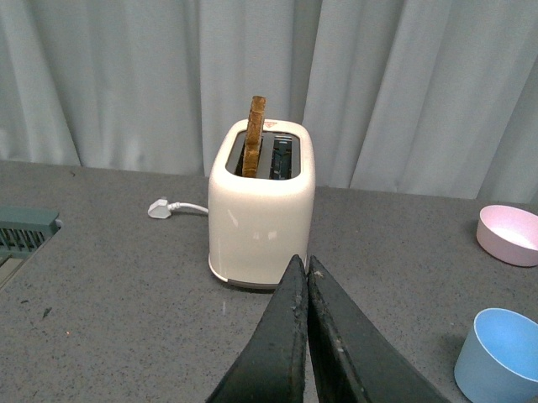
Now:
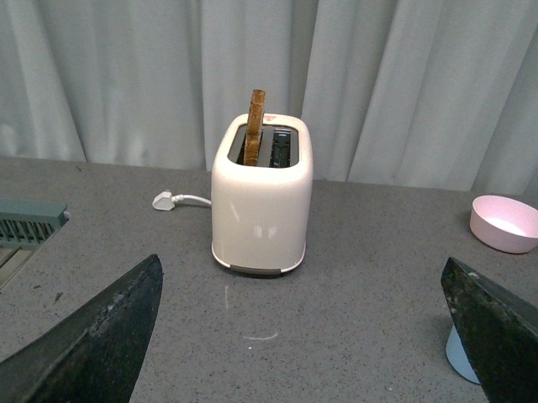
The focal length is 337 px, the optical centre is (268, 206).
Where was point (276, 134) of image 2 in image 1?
[276, 141]
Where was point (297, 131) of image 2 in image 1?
[298, 138]
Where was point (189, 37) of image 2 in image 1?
[187, 38]
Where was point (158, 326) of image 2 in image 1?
[151, 345]
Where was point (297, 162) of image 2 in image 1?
[298, 173]
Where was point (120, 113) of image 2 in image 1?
[116, 116]
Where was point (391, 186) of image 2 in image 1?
[394, 194]
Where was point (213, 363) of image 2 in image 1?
[209, 387]
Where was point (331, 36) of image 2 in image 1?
[335, 39]
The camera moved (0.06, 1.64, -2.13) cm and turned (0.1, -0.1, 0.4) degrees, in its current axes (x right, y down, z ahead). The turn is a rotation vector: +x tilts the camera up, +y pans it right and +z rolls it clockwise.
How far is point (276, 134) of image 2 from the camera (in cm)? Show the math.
Same point in image 1: (276, 141)
Lens distortion: small
Without the rotation = (276, 141) rotated by (-0.1, 0.1, -0.4) degrees = (276, 142)
Disparity in y = 142 - 134 = 8 px, too small to triangulate
Estimated depth: about 51.5 cm
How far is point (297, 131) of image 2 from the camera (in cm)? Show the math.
Same point in image 1: (298, 138)
Lens distortion: small
Without the rotation = (298, 138) rotated by (-0.1, 0.1, -0.4) degrees = (298, 138)
Disparity in y = 138 - 131 = 7 px, too small to triangulate
Estimated depth: about 50.8 cm
